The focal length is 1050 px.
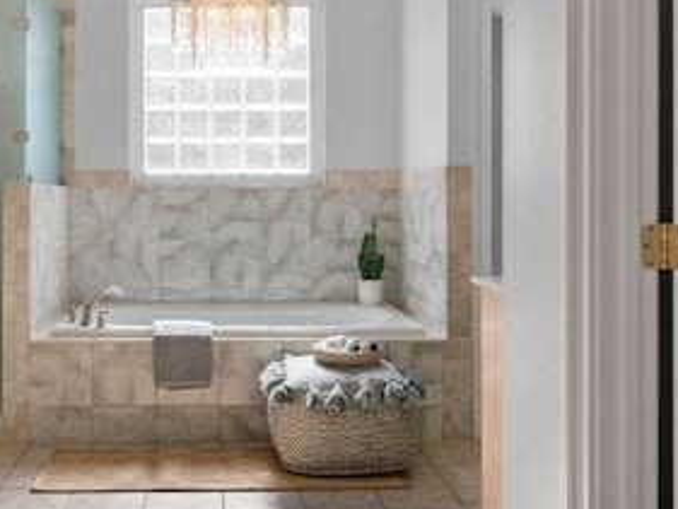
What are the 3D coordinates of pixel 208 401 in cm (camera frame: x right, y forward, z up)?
(-59, 470, -66)

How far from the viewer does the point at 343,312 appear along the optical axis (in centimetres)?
550

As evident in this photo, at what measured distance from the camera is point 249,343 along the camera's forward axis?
4695 millimetres

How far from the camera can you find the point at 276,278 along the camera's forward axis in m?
5.79

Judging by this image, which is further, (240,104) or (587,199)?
(240,104)

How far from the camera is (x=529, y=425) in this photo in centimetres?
240

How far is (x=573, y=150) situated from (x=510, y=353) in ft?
2.33

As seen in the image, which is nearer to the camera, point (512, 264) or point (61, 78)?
point (512, 264)

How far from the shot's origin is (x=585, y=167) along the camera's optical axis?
6.61 feet

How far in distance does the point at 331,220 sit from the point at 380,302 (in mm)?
525

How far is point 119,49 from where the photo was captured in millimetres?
5716

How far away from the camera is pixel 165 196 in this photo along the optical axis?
5732mm

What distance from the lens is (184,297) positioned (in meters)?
5.71

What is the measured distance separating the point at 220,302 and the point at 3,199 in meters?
1.45

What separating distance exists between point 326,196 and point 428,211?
0.77 meters

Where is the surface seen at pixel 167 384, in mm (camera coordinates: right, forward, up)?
(-757, 4601, -574)

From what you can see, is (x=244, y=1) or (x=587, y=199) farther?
(x=244, y=1)

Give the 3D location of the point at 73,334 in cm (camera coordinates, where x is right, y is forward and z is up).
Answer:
(-121, 473, -37)

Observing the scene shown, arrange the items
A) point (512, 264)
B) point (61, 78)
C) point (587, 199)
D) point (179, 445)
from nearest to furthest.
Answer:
point (587, 199) → point (512, 264) → point (179, 445) → point (61, 78)

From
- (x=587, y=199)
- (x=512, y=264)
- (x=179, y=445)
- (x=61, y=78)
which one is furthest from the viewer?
(x=61, y=78)

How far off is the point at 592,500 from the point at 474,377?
9.49 feet

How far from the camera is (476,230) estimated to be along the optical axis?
4963 millimetres

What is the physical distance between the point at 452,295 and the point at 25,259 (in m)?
1.96
